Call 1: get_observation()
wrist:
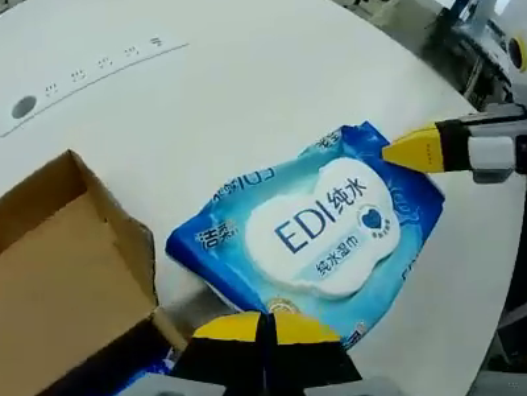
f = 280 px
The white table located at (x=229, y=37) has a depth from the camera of 0.375 m.
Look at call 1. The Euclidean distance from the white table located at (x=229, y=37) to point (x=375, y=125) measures 0.256 m.
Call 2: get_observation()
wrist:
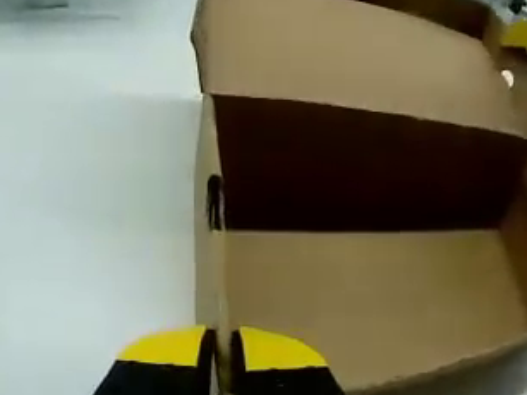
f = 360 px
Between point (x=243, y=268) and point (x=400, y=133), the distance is 0.128 m.
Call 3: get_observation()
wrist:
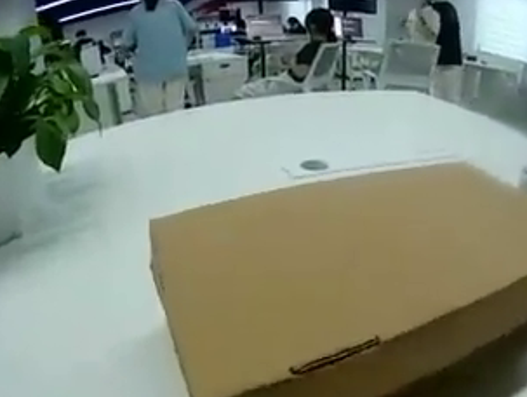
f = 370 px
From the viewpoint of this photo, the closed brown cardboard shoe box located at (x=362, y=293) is 0.164 m away.
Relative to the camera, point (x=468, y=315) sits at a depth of 0.156 m.
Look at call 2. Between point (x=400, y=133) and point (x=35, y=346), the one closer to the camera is point (x=35, y=346).
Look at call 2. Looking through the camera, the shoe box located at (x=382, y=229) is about 0.261 m away.
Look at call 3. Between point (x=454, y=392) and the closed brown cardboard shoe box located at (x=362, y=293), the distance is 0.121 m.
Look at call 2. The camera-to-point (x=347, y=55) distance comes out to 0.244 m.
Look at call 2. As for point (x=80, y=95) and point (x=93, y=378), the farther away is point (x=80, y=95).
